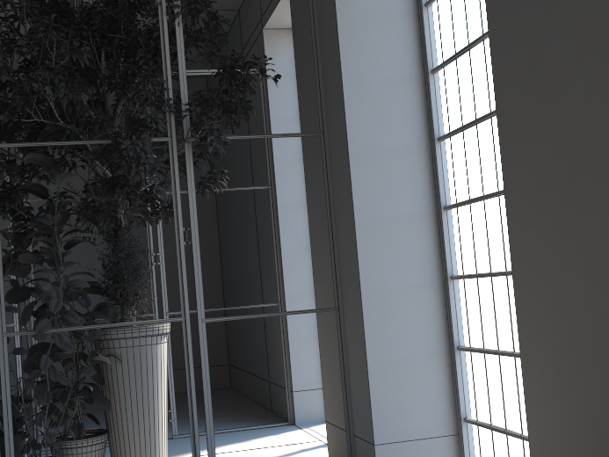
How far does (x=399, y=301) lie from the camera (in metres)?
4.70

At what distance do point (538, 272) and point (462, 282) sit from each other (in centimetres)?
182

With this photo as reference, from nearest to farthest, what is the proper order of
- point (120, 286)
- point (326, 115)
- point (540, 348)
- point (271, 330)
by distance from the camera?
point (540, 348)
point (326, 115)
point (120, 286)
point (271, 330)

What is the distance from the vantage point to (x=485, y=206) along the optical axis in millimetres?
4318

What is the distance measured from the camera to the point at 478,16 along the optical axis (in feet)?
14.0

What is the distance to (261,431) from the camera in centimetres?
705

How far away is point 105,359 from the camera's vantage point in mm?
5061

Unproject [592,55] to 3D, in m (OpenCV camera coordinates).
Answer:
(0.88, -0.53, 2.47)

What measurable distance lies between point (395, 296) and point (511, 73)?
6.68 ft

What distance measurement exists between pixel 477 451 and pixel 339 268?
1371mm

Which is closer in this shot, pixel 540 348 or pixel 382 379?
pixel 540 348

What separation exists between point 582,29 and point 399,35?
8.01 feet

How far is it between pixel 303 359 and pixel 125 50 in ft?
10.7

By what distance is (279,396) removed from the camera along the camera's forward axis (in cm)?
779

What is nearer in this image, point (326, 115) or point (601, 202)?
point (601, 202)

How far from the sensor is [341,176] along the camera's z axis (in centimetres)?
486

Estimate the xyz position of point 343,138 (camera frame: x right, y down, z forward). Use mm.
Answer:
(233, -547, 4783)

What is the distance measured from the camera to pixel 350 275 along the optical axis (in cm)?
481

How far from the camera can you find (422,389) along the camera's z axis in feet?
15.4

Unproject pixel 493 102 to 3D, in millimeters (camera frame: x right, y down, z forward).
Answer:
(987, -660, 4179)

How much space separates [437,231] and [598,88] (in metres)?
2.40

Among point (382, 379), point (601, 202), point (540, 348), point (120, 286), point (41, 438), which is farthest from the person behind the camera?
point (41, 438)

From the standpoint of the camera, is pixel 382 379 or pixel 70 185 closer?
pixel 382 379
